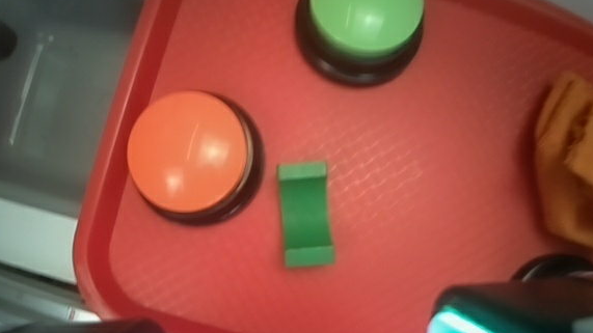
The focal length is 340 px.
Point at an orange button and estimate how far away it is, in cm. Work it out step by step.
Position in the image: (188, 149)
Endpoints: (188, 91), (188, 213)
Span in the image = 213 - 91 = 122 px
Real span ≈ 7.4 cm
Distance = focal length × real span / span in the image = 340 × 7.4 / 122 = 20.6 cm
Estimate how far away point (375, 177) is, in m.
0.234
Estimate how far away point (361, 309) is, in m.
0.228
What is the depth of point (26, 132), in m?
0.283
